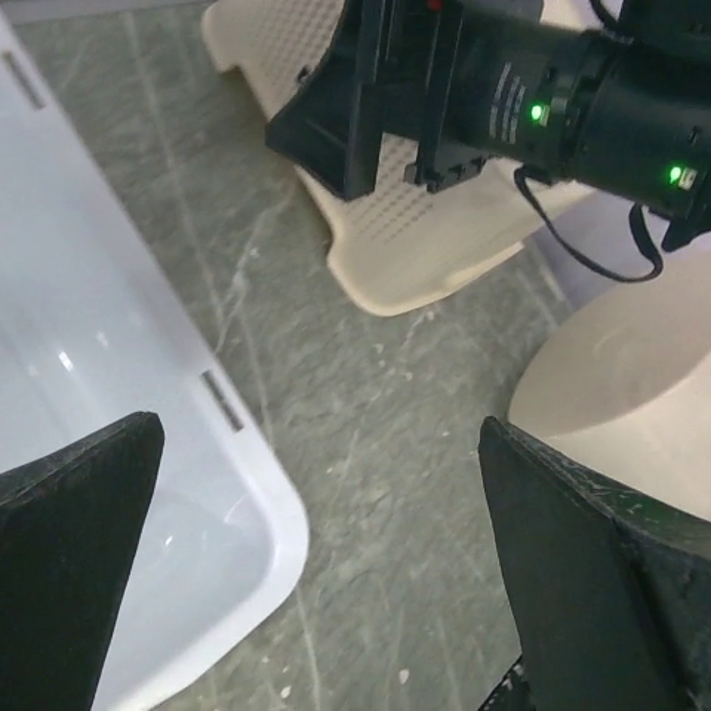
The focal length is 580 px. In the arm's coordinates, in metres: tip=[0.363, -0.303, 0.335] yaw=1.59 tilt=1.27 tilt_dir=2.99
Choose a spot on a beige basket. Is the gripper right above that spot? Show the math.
Beige basket: at (408, 248)
Going straight down, the gripper lands at: (136, 522)
Offset right in the image ~ 0.179 m
Offset up in the image ~ 0.226 m
Image right, in the arm's axes = (cos(yaw), sin(yaw)) = (cos(1.59), sin(1.59)) = (-0.019, 1.000)
Image up, in the arm's axes = (-sin(yaw), cos(yaw)) = (-1.000, -0.019)
Move = offset right * image right + offset up * image up = 0.179 * (-0.019, 1.000) + 0.226 * (-1.000, -0.019) = (-0.229, 0.175) m
Goal = tip + move = (0.363, -0.303) + (-0.229, 0.175) = (0.134, -0.128) m
Distance to move = sqrt((-0.229)**2 + 0.175**2) = 0.288 m
Lined up (within 0.02 m)? 0.288 >= 0.02, so no
